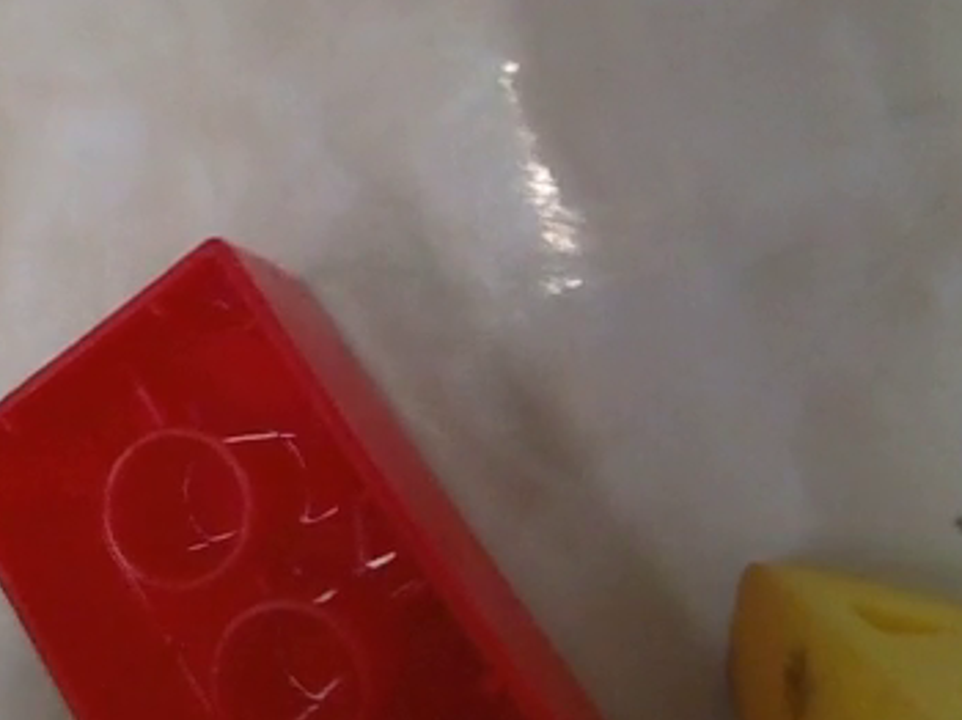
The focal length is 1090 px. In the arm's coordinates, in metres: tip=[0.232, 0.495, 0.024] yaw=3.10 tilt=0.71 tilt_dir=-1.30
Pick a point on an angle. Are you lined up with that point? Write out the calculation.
Angle: at (295, 616)
Spot straight below the gripper: (329, 623)
Gap right in the image ≈ 0.000 m
Gap up in the image ≈ 0.002 m
Image right, in the arm's axes = (cos(yaw), sin(yaw)) = (cos(3.10), sin(3.10)) = (-0.999, 0.042)
Image up, in the arm's axes = (-sin(yaw), cos(yaw)) = (-0.042, -0.999)
Move = gap right · image right + gap up · image up = 0.000 · (-0.999, 0.042) + 0.002 · (-0.042, -0.999) = (0.000, -0.002) m
Target = tip + move = (0.232, 0.495) + (0.000, -0.002) = (0.232, 0.493) m
Distance to move = √(0.000² + (-0.002)²) = 0.002 m
Lined up (within 0.02 m)? 0.002 < 0.02, so yes
